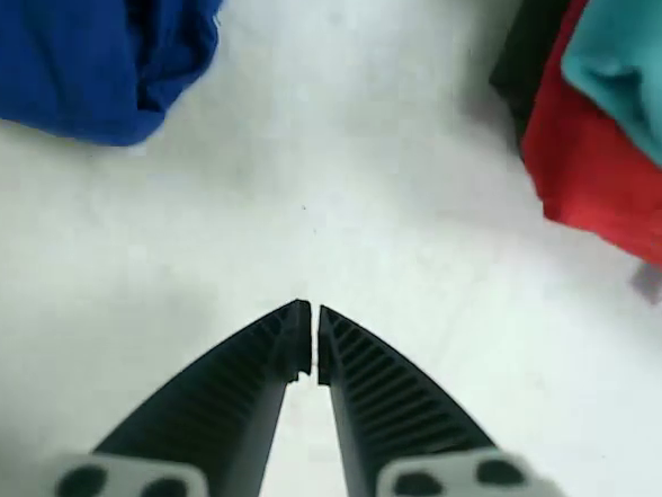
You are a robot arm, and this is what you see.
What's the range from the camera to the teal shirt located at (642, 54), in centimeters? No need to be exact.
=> 9cm.
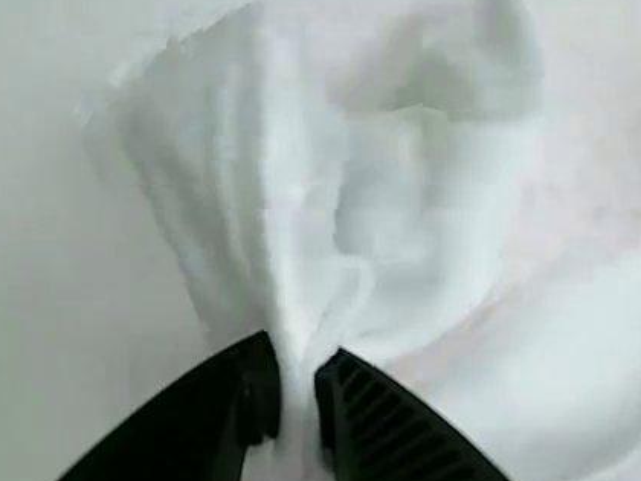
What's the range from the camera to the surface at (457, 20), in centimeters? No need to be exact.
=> 33cm.
